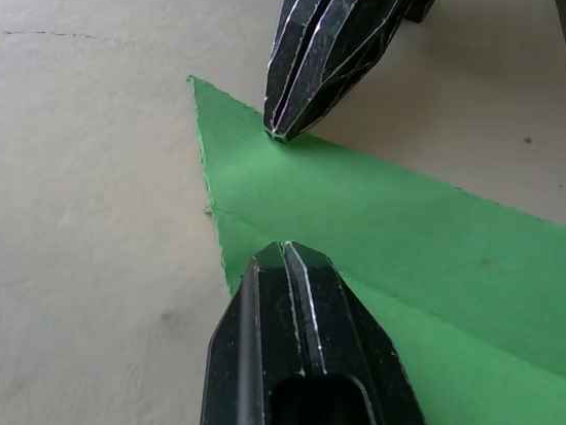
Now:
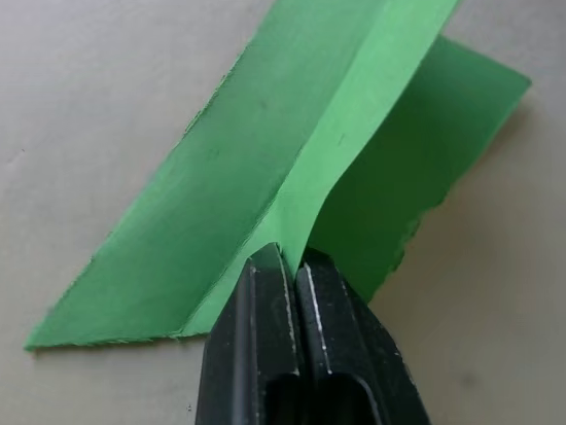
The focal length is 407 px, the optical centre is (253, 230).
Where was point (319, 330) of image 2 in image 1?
on the gripper
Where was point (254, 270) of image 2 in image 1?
on the gripper
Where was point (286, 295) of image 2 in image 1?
on the gripper
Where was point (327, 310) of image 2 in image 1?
on the gripper
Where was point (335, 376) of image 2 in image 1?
on the gripper
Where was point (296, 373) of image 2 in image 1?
on the gripper
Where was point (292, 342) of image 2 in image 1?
on the gripper
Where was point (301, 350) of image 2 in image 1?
on the gripper
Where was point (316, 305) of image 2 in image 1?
on the gripper
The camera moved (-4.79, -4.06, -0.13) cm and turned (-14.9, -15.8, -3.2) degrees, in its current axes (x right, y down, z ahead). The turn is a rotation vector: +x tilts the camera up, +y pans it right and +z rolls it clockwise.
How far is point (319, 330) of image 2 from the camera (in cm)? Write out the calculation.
Same point in image 1: it moves with the camera, so can't triangulate
Depth by eye ≈ 6.3 cm
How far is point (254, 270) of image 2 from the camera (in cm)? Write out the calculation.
Same point in image 1: it moves with the camera, so can't triangulate
Depth by eye ≈ 7.4 cm
